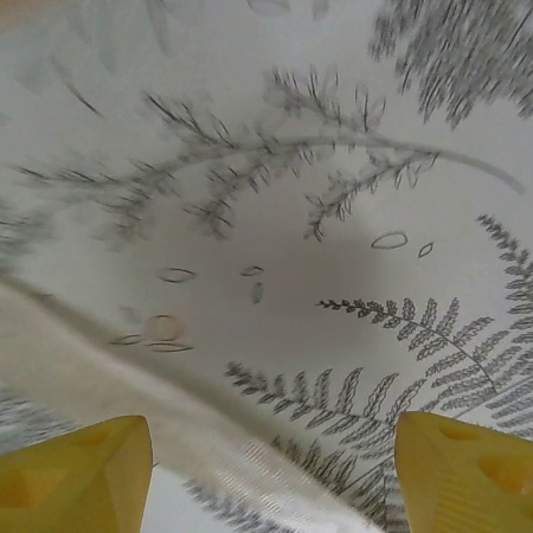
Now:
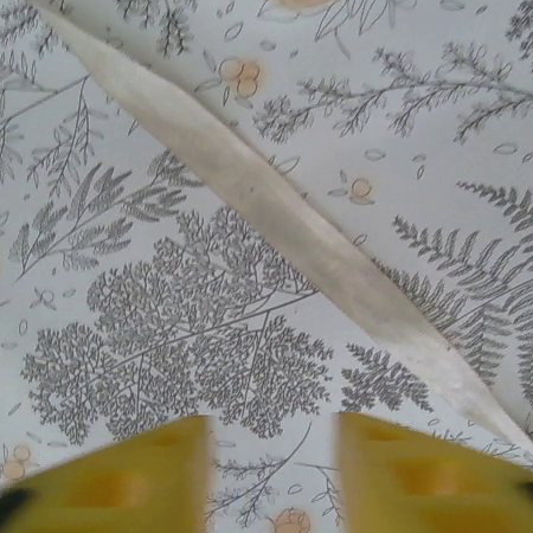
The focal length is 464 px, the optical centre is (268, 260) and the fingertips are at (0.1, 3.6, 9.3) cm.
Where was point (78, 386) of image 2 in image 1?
out of view
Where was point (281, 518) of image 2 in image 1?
out of view
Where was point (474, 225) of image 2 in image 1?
[354, 360]
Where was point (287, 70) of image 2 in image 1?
out of view
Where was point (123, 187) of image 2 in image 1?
out of view
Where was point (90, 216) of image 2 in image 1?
out of view
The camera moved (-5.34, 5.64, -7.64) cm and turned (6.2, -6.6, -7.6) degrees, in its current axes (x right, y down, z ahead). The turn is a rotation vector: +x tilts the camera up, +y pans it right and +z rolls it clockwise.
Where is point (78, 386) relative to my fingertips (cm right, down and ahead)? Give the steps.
Same point in image 1: out of view, so can't triangulate
Depth by eye ≈ 21.8 cm
Right of the camera = (x - centre x) * depth / focal length = (78 - 268) * 21.8 / 464 = -8.9 cm
Down from the camera = (y - centre y) * depth / focal length = (386 - 260) * 21.8 / 464 = 5.9 cm
Offset = (right, down, depth) - fingertips = (-8.9, 5.9, 21.8) - (0.1, 3.6, 9.3) = (-9.0, 2.3, 12.5) cm
Between the fingers? no
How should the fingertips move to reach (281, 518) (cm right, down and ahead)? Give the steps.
Same point in image 1: out of view, so can't triangulate
Depth by eye ≈ 22.0 cm
Right of the camera ≈ 0.6 cm
Down from the camera ≈ 12.4 cm
Offset = (right, down, depth) - fingertips = (0.6, 12.4, 22.0) - (0.1, 3.6, 9.3) = (0.5, 8.8, 12.7) cm
Between the fingers? no
